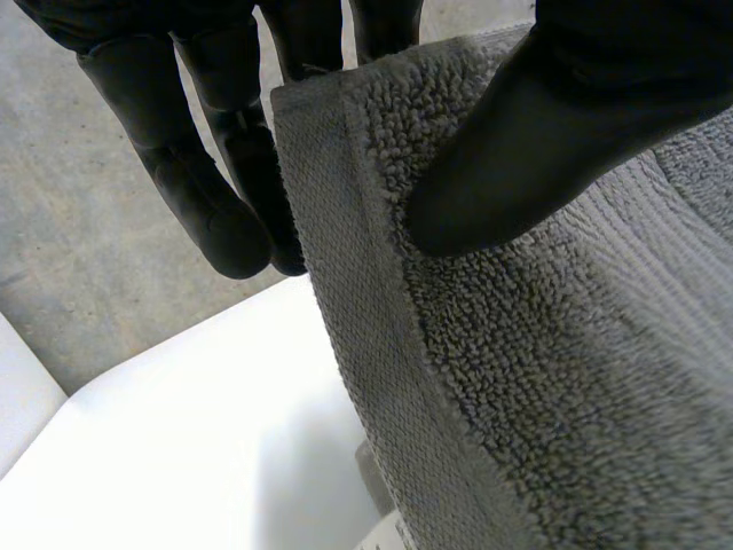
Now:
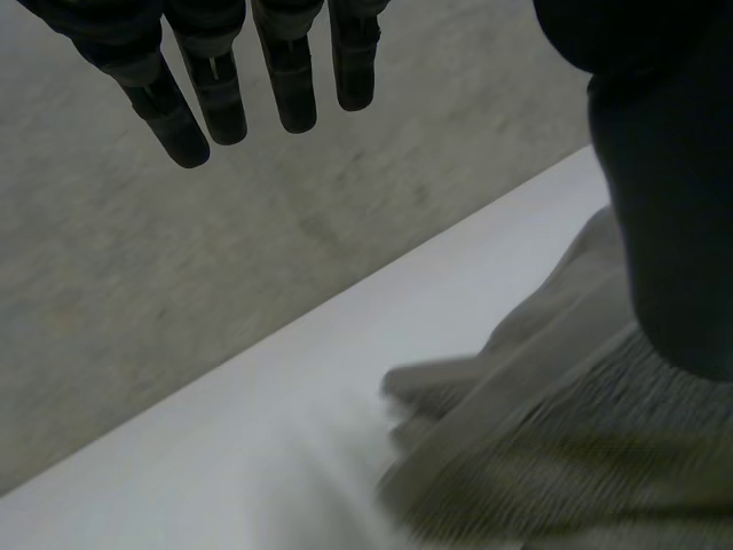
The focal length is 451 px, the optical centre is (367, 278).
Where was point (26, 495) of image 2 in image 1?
[175, 346]
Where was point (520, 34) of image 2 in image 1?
out of view
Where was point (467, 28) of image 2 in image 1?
out of view
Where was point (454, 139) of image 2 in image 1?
out of view
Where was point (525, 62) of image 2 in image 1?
out of view
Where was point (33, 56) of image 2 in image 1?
out of view
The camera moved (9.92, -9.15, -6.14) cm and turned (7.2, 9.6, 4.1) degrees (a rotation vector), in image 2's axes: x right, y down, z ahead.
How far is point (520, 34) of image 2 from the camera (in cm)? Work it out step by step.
In image 1: out of view, so can't triangulate
Depth by eye: about 78.0 cm
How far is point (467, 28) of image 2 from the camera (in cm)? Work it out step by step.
In image 1: out of view, so can't triangulate
Depth by eye: about 73.5 cm
